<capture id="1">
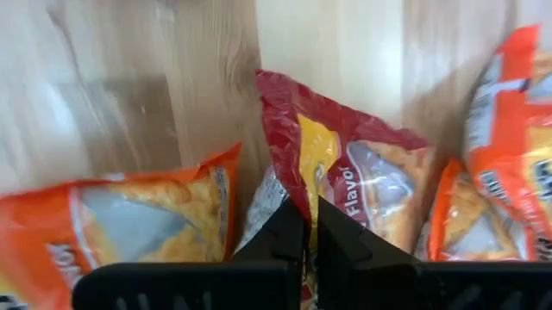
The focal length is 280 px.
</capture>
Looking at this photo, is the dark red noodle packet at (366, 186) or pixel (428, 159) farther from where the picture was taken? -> pixel (428, 159)
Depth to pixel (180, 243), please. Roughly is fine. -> 11 cm
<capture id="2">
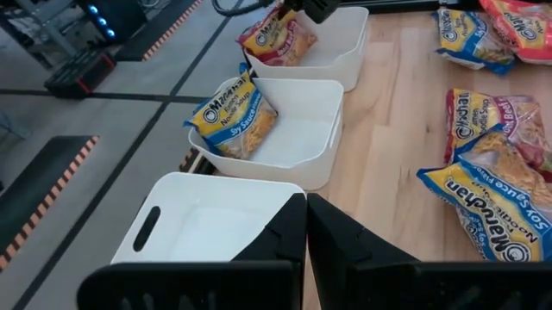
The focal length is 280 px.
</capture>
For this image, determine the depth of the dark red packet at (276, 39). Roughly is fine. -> 48 cm
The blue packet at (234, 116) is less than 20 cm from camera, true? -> no
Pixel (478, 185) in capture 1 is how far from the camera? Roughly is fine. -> 15 cm
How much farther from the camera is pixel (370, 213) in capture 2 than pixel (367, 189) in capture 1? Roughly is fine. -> 19 cm
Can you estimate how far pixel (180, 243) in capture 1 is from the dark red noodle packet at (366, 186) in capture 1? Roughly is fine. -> 10 cm
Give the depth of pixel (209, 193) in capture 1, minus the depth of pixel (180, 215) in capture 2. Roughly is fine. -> -27 cm
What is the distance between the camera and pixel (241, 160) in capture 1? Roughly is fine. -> 14 cm
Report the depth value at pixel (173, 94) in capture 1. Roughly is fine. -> 12 cm
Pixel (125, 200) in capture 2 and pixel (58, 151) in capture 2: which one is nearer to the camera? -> pixel (125, 200) in capture 2
